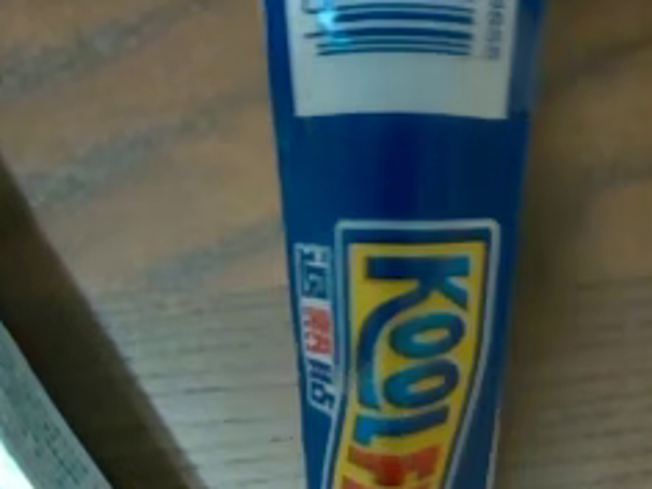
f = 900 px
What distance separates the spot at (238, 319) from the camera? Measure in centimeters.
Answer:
17.4
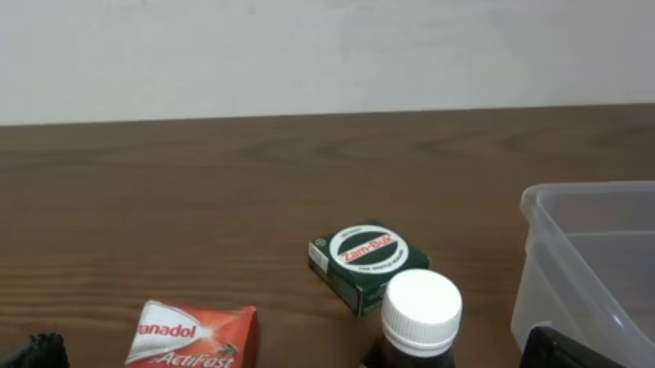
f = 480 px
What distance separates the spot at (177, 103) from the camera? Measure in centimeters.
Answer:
61.0
